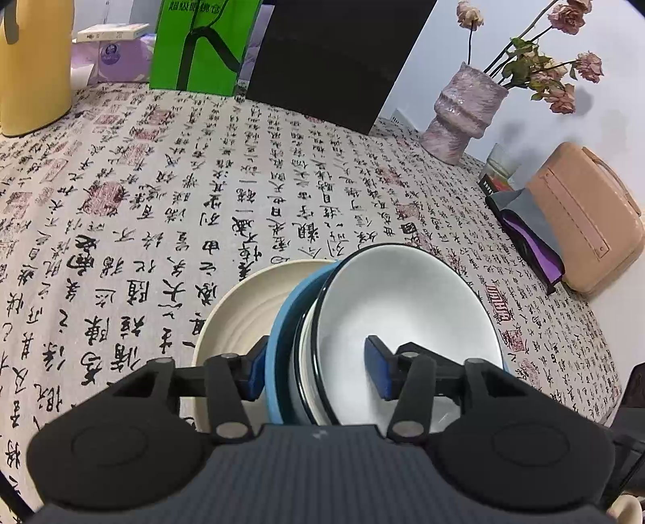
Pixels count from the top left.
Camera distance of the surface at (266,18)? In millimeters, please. 435 mm
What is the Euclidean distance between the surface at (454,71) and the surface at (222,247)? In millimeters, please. 1415 mm
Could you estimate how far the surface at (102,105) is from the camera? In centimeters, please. 35.2 cm
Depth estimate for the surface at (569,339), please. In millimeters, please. 393 mm
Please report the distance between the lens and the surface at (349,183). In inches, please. 16.4 in
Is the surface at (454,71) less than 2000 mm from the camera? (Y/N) Y
